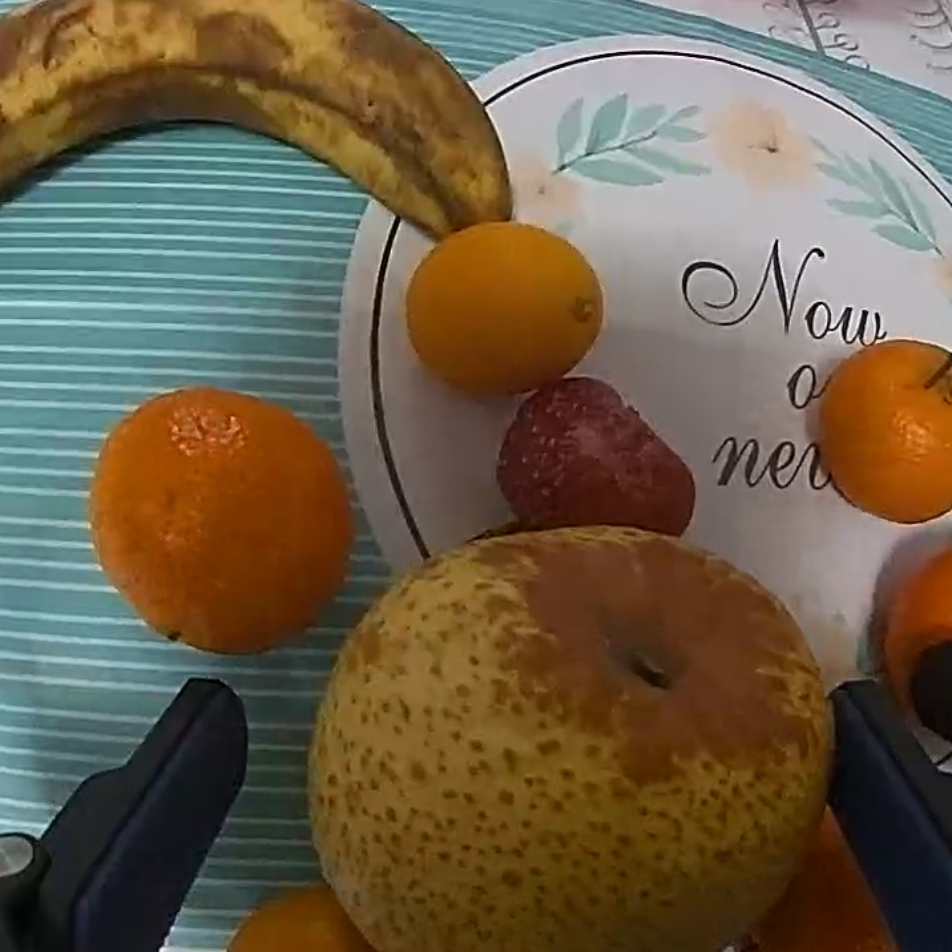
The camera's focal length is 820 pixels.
To guard the small orange at (503, 307) against a sideways collision with the browned banana, on which side of the small orange at (503, 307) should a bumper go, right or left?

left

On a mirror-reversed display of this view, which side of the reddish strawberry-like fruit at (593, 460) would the browned banana show up on, left or right?

right

Suppose a haze effect is added that grows stronger toward the top of the picture; which of the small orange at (503, 307) or the browned banana looks hazier?

the browned banana

